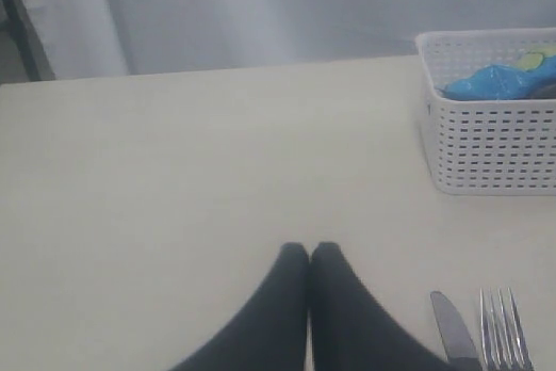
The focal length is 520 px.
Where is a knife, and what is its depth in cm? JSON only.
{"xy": [460, 351], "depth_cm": 30.3}
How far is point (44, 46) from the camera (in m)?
0.77
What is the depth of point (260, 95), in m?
0.62
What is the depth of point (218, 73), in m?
0.68
